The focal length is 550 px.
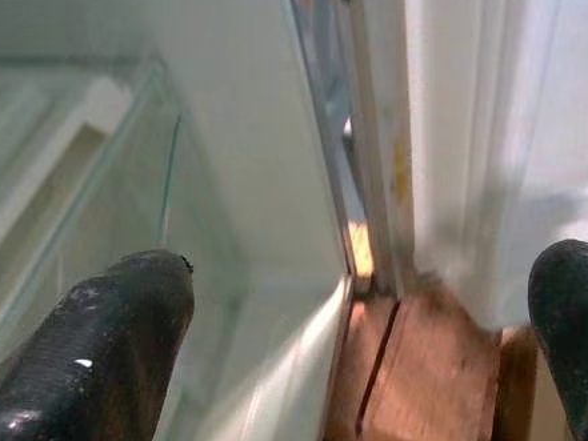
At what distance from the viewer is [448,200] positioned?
0.319m

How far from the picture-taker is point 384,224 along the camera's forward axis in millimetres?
383

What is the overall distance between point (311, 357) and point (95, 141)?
0.768ft

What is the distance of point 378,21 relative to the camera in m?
0.259

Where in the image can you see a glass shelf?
(108, 183)

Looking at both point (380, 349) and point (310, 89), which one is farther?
point (380, 349)

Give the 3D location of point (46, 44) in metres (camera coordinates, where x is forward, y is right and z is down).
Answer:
(0.318, -0.140, -0.100)

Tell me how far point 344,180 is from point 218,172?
0.294 feet

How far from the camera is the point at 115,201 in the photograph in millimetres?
292

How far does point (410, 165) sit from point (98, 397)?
0.289 metres

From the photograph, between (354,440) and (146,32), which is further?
(354,440)

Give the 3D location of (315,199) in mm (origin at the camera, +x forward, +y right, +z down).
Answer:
(388, 16, -15)

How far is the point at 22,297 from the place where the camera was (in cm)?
23.1

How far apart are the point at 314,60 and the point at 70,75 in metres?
0.128

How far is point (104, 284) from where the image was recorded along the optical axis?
78mm

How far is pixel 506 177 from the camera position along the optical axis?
24.8 cm

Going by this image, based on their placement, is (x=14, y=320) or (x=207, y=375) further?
(x=207, y=375)

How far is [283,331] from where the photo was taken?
1.437 feet
